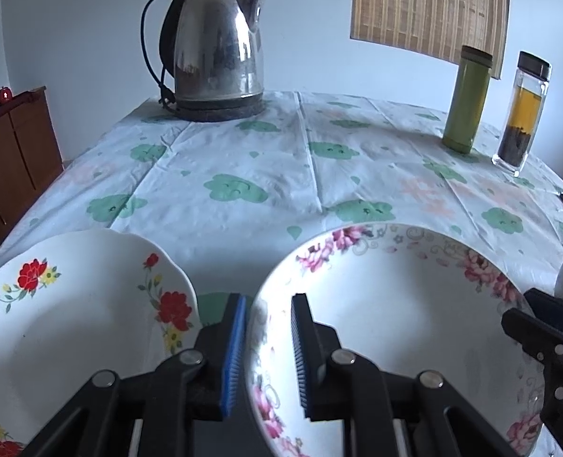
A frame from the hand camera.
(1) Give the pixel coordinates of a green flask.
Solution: column 468, row 99
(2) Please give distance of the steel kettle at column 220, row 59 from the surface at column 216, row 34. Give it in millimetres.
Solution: Estimated: 43 millimetres.
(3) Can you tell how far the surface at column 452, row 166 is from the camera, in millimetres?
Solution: Roughly 356 millimetres.
